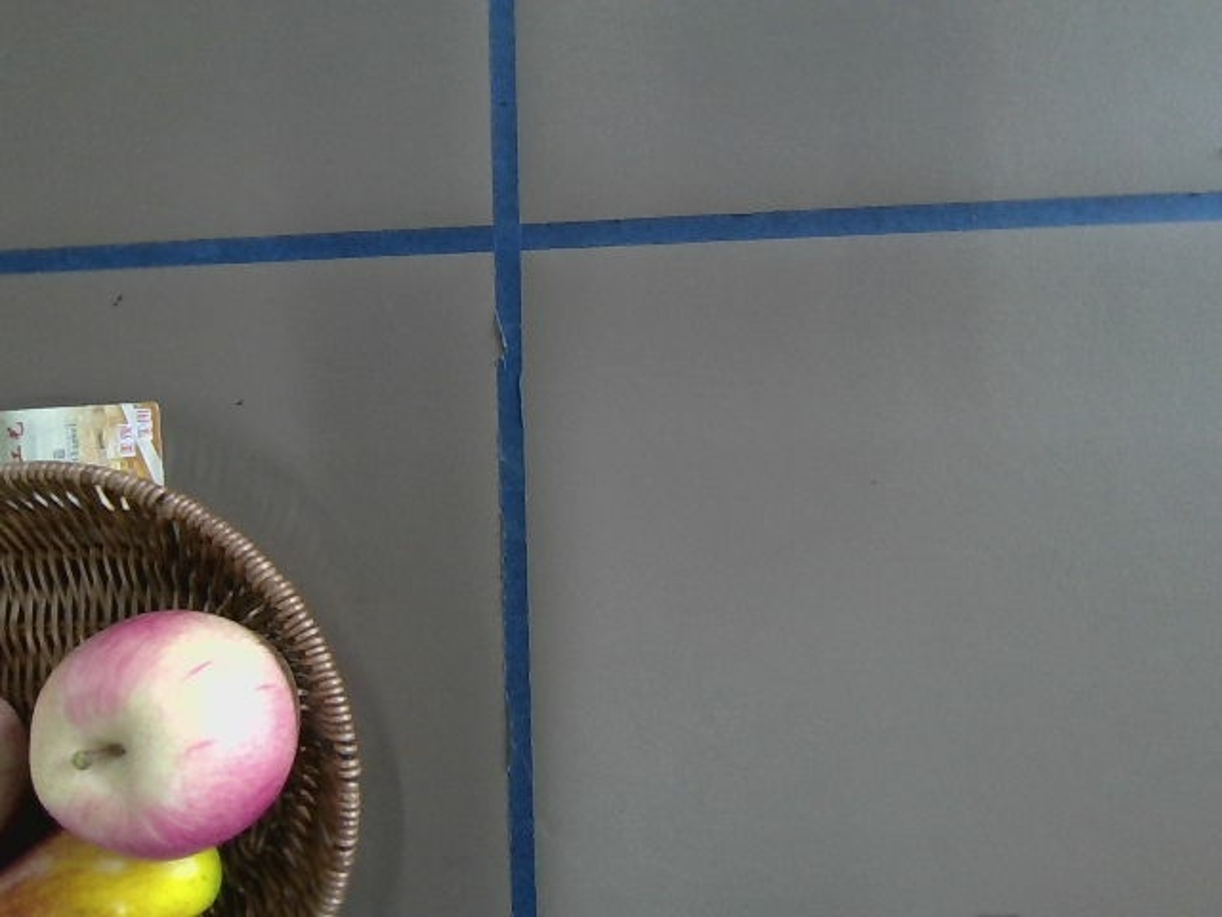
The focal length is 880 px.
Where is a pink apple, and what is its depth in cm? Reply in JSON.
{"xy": [163, 726], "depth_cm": 27.1}
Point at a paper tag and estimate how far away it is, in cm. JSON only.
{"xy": [96, 434], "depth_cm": 35.1}
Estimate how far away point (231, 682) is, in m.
0.284
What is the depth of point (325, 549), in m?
0.350
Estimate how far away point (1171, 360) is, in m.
0.315
